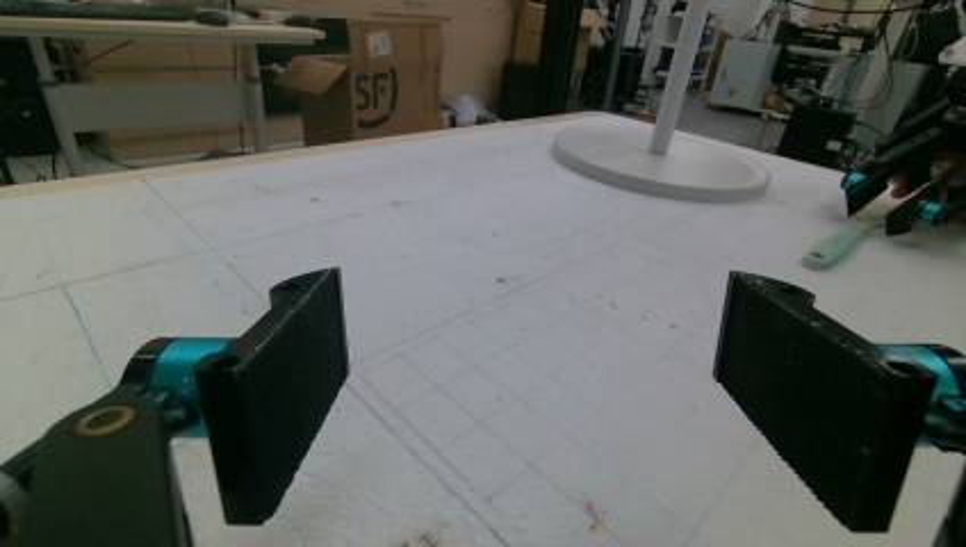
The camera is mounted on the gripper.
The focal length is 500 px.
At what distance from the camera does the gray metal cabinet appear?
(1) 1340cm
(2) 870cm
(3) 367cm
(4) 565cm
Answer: (3) 367cm
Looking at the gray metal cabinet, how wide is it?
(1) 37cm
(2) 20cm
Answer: (1) 37cm
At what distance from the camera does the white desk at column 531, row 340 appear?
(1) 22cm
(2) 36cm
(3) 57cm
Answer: (1) 22cm
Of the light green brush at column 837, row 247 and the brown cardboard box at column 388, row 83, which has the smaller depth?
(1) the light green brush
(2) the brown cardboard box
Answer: (1) the light green brush
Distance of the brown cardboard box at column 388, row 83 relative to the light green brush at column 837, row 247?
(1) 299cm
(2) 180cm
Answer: (2) 180cm
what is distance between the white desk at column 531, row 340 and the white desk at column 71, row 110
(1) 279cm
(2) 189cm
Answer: (2) 189cm
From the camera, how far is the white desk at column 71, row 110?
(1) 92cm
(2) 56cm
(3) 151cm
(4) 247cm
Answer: (3) 151cm
